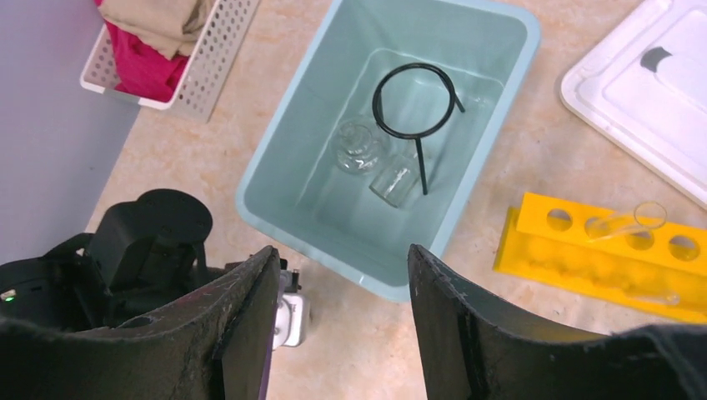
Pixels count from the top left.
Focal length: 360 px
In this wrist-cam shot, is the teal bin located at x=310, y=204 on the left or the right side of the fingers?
left
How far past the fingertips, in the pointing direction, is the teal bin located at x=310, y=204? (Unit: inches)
8.9 in
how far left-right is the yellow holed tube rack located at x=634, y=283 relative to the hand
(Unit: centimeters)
right 29.6 cm
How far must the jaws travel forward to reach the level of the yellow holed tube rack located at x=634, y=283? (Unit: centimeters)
9.3 cm
